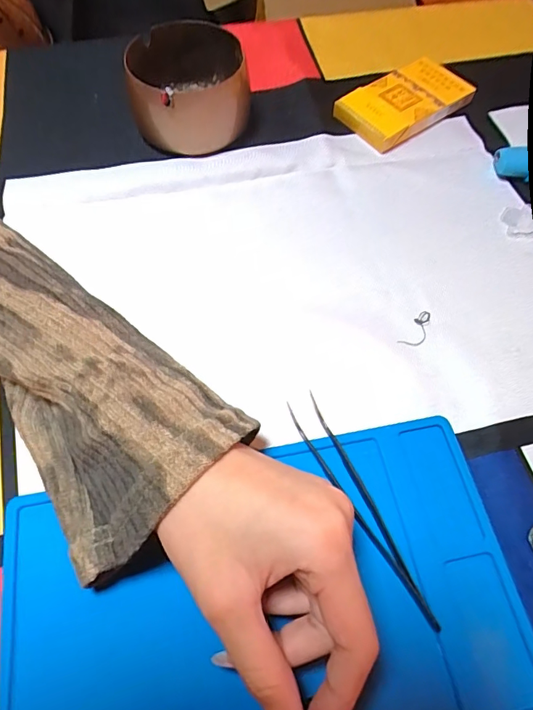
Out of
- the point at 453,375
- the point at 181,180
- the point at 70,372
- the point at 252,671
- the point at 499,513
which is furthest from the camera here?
the point at 181,180

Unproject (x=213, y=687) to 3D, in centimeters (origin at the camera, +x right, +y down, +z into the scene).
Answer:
(-2.2, 13.9, 18.9)

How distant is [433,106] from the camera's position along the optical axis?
345mm

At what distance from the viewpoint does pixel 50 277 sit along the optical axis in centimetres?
22.7

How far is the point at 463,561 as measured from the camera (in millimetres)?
212

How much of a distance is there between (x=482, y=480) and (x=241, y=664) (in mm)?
146

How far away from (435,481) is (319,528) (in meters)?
0.098

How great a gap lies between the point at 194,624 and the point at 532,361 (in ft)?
0.749

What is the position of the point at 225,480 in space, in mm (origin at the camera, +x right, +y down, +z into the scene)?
(-16, 49, 175)

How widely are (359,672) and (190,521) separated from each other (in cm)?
7.8

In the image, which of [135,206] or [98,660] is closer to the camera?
[98,660]

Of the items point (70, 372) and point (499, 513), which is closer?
point (70, 372)

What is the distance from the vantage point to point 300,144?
339 mm

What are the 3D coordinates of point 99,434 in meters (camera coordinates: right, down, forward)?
(-0.071, 0.033, 0.190)

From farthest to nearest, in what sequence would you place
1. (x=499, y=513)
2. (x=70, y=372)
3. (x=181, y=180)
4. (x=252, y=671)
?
(x=181, y=180) → (x=499, y=513) → (x=70, y=372) → (x=252, y=671)

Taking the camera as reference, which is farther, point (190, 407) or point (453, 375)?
point (453, 375)

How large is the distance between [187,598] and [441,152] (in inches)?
13.36

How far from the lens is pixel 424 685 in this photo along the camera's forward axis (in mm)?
192

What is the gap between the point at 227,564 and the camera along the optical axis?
0.164 metres

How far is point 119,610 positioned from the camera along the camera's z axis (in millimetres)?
204

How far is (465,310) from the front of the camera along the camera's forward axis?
0.277 metres

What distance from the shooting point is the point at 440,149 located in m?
0.341

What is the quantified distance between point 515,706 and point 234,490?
0.149 meters
